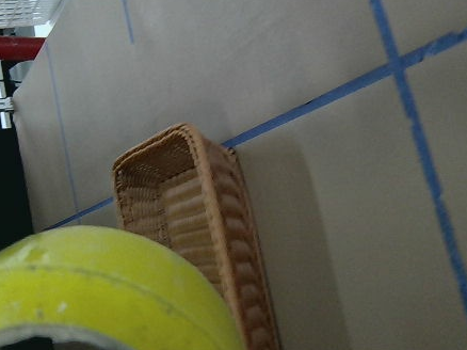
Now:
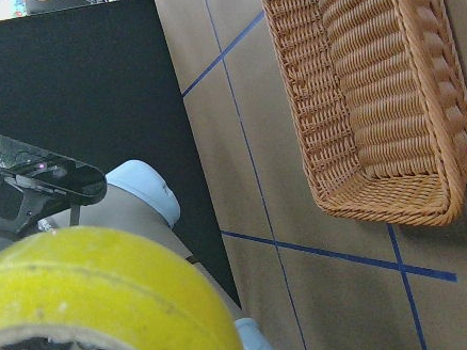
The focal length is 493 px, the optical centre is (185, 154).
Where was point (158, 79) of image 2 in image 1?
[10, 216]
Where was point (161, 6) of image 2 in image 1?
[24, 146]
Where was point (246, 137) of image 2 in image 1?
hidden
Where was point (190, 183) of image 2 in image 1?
hidden
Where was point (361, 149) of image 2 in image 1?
hidden
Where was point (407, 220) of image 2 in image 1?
out of view
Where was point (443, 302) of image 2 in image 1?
out of view
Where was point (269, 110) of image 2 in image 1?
hidden
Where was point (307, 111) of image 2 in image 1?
hidden
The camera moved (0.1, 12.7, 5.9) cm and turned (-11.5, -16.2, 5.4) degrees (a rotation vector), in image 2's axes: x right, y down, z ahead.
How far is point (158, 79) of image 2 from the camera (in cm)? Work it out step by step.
In image 1: (10, 216)
Lens distortion: small
With the camera's turn undone = (10, 216) rotated by (11.5, 16.2, -5.4) degrees = (159, 124)
Disparity in y = 124 - 79 = 45 px
Pixels from centre = 124 - 154 = -30 px
Depth = (focal length * move down - pixels from centre * move ahead) / disparity = (493 * 12.7 - (-30) * 5.9) / 45 = (6261.1 - (-177)) / 45 = 6438.1 / 45 = 143.1 cm
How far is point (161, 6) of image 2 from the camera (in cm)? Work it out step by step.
In image 1: (24, 146)
Lens distortion: small
With the camera's turn undone = (24, 146) rotated by (11.5, 16.2, -5.4) degrees = (163, 56)
Disparity in y = 56 - 6 = 50 px
Pixels from centre = 56 - 154 = -98 px
Depth = (focal length * move down - pixels from centre * move ahead) / disparity = (493 * 12.7 - (-98) * 5.9) / 50 = (6261.1 - (-578.2)) / 50 = 6839.3 / 50 = 136.8 cm
